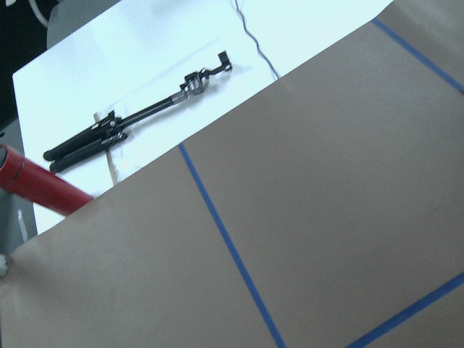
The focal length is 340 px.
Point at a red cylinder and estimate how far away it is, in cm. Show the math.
Pixel: (36, 188)
Endpoints: (28, 200), (47, 170)
Size in the image = √((47 - 28)² + (200 - 170)²) = 36 px
Physical size ≈ 6.3 cm
Depth = focal length × physical size / size in the image = 340 × 6.3 / 36 = 59.5 cm
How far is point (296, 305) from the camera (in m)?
0.441
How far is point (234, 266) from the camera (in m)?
0.489
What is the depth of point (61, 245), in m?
0.597
